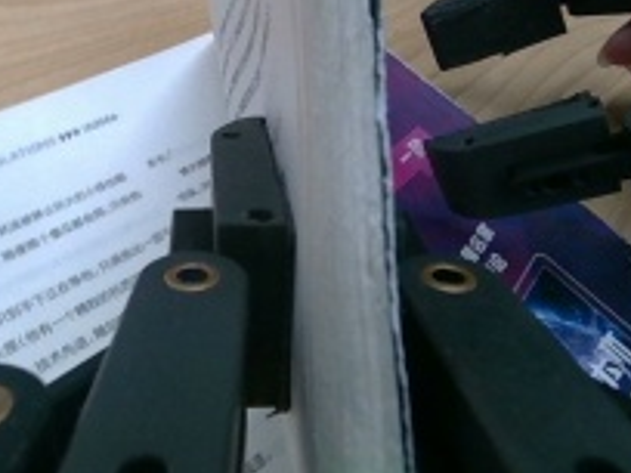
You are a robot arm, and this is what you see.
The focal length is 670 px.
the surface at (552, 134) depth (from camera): 14.9 cm
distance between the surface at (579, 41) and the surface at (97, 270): 21.6 cm
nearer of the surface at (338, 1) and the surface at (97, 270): the surface at (338, 1)
